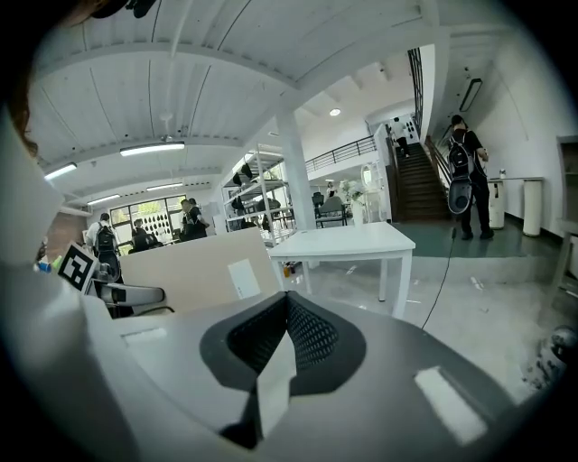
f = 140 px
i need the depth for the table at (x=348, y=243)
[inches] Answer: 27.8 inches
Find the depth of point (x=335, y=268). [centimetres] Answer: 195.0 centimetres
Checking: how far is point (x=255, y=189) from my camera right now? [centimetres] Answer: 220.9 centimetres
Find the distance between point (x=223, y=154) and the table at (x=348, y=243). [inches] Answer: 157.6 inches
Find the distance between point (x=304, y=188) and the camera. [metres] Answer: 1.988 metres
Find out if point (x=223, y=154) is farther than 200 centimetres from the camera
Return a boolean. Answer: true
